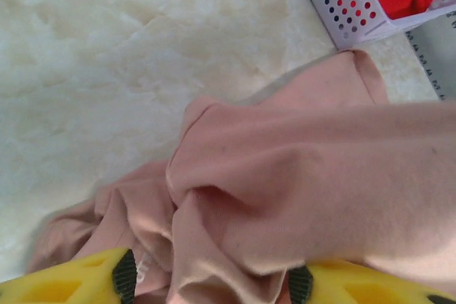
<question>What vertical offset, in the gripper frame, lies between the white plastic basket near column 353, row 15 and the gripper's approach axis? A rough figure will do.</question>
<answer>According to the wrist camera, the white plastic basket sits relative to the claw's center line at 3 inches up.</answer>
<question>How far apart sideways are the gripper tips and the white plastic basket, and in what direction? A rough figure will do.</question>
<answer>The side-to-side move that centers the gripper on the white plastic basket is 8 inches to the right.</answer>
<question>In this image, is the pink cloth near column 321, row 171 less than 0.8 inches from the tips of the fingers?</question>
<answer>no</answer>
<question>How far away along the pointing direction is the white plastic basket from the gripper fingertips? A rough figure will do.</question>
<answer>The approach depth from the fingertips to the white plastic basket is about 15 inches.</answer>
